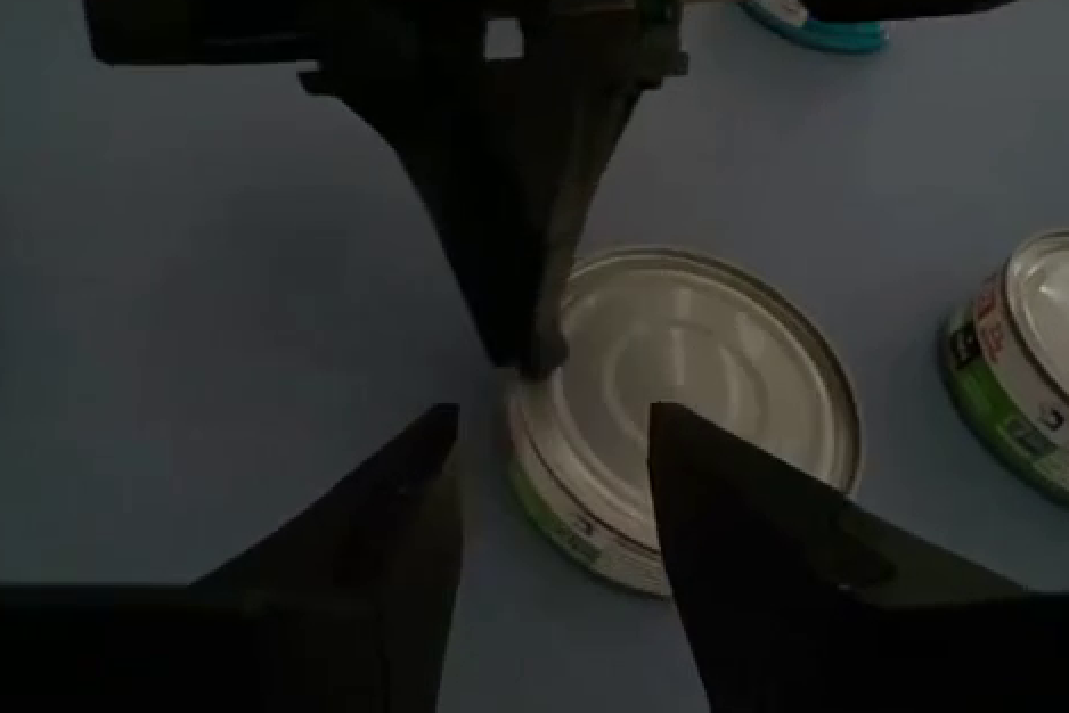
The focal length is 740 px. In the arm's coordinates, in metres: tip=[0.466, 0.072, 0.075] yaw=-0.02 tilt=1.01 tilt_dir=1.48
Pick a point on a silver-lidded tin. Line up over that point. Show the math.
Silver-lidded tin: pixel (696, 383)
Where the gripper would land: (491, 595)
Gap right in the picture ≈ 0.044 m
Gap up in the picture ≈ 0.041 m
Picture right, in the arm's axes = (cos(yaw), sin(yaw)) = (cos(-0.02), sin(-0.02)) = (1.000, -0.020)
Picture up, in the arm's axes = (-sin(yaw), cos(yaw)) = (0.020, 1.000)
Move = gap right · picture right + gap up · picture up = 0.044 · (1.000, -0.020) + 0.041 · (0.020, 1.000) = (0.045, 0.040) m
Goal = tip + move = (0.466, 0.072) + (0.045, 0.040) = (0.511, 0.112) m
Distance to move = √(0.045² + 0.040²) = 0.060 m
Lined up before moving (within 0.02 m)? 0.060 ≥ 0.02, so no
